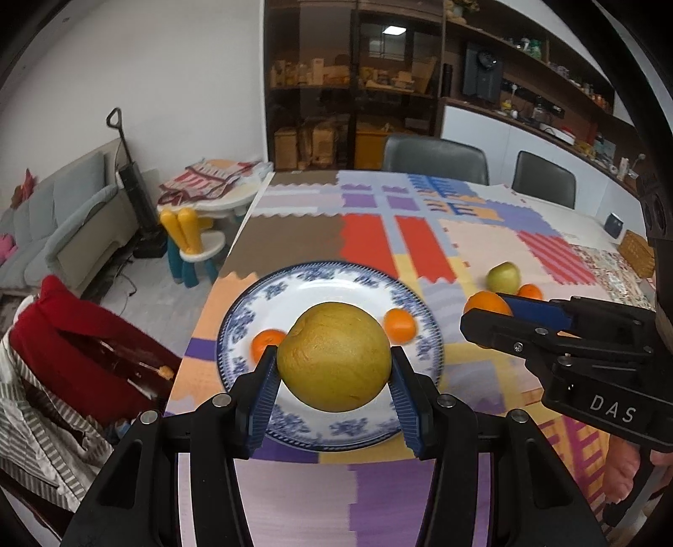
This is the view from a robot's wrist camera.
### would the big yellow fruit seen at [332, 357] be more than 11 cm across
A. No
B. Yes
A

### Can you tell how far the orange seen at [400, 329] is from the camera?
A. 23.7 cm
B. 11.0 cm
A

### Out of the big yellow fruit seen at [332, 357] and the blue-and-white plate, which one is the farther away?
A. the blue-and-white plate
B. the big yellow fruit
A

